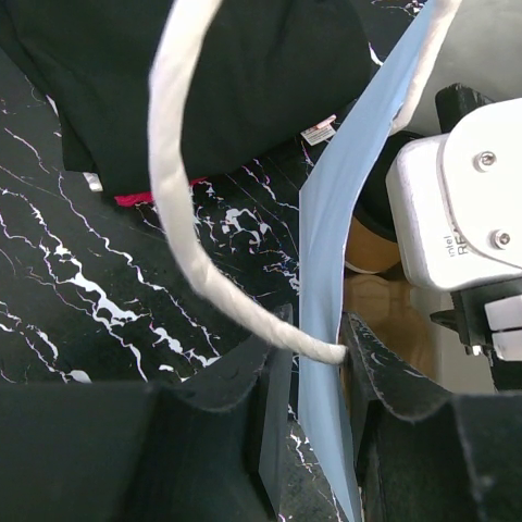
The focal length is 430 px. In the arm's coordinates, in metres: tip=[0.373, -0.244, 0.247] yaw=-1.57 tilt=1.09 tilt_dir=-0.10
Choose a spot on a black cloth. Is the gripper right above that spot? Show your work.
Black cloth: at (283, 64)
Going straight down, the gripper lands at: (319, 319)
Gap right in the image ≈ -0.004 m
Gap up in the image ≈ 0.229 m
Image right, in the arm's axes = (cos(yaw), sin(yaw)) = (cos(-1.57), sin(-1.57)) = (0.001, -1.000)
Image up, in the arm's axes = (-sin(yaw), cos(yaw)) = (1.000, 0.001)
Move = gap right · image right + gap up · image up = -0.004 · (0.001, -1.000) + 0.229 · (1.000, 0.001) = (0.229, 0.004) m
New position = tip + move = (0.373, -0.244) + (0.229, 0.004) = (0.602, -0.240) m
Length of the move = √(0.229² + 0.004²) = 0.229 m
Lined up (within 0.02 m)? 0.229 ≥ 0.02, so no
